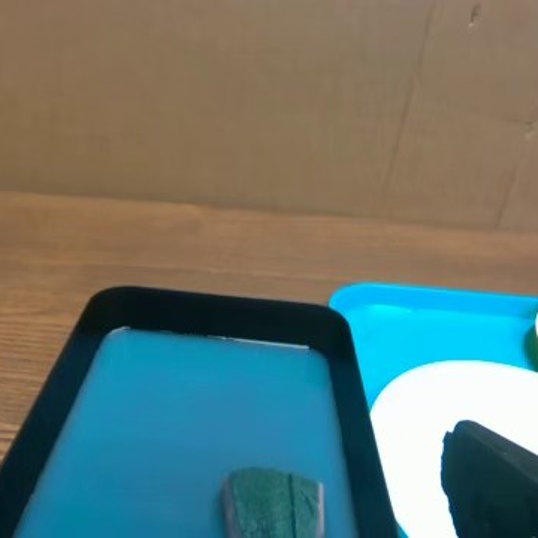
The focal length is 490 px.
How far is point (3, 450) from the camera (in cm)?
28.5
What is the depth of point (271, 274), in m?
0.477
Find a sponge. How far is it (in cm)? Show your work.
Location: (272, 499)
Opposite edges: (223, 502), (323, 502)
Apparent span = 323 - 223 = 100 px
True span ~ 4.9 cm
Depth = focal length * true span / apparent span = 490 * 4.9 / 100 = 24.0 cm
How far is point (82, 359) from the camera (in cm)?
32.8
